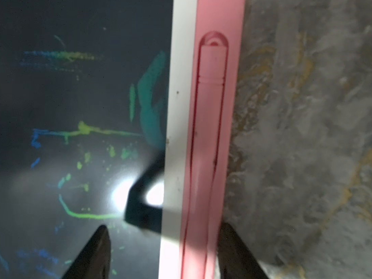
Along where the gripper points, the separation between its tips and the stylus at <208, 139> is 12 mm.
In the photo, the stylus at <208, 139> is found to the right of the gripper.
